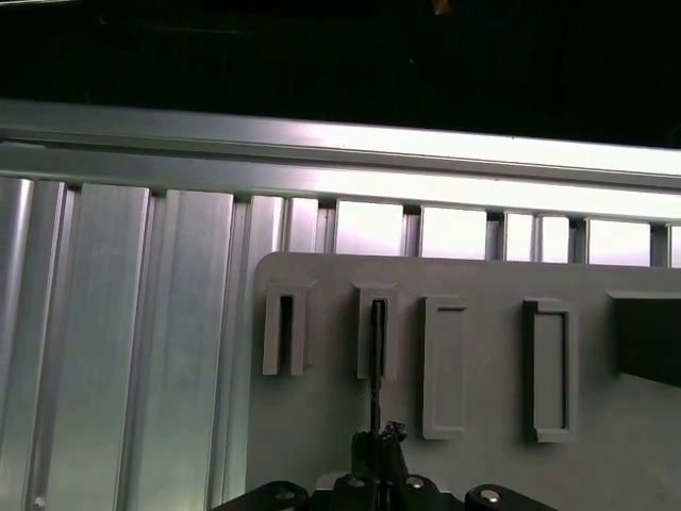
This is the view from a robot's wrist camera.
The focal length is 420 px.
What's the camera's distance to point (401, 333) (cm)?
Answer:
18.5cm, roughly.
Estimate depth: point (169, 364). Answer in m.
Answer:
I'd say 0.187m.
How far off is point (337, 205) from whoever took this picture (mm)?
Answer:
It's about 195mm away.
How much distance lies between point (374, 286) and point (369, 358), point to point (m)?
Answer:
~0.030m
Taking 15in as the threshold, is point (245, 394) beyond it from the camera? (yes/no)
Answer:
No.
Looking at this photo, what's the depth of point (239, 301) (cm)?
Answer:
It's roughly 19.0cm from the lens.
